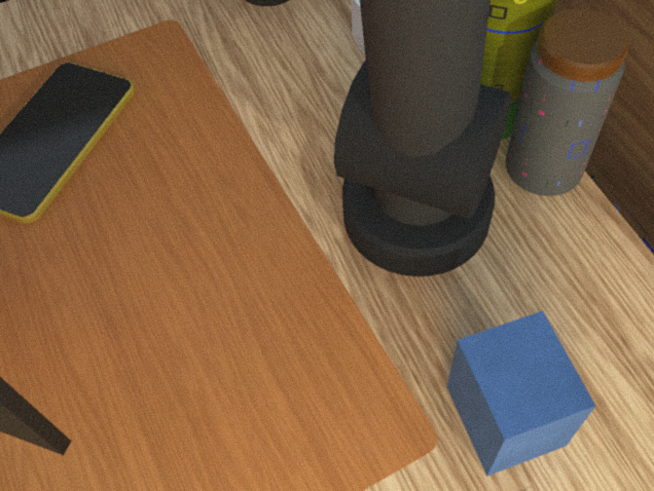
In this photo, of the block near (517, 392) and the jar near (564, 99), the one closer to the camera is the block.
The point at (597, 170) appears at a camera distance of 83.8cm.
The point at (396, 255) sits 50.3cm from the camera.
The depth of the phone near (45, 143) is 60.2cm.
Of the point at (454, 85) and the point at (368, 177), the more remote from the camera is the point at (368, 177).
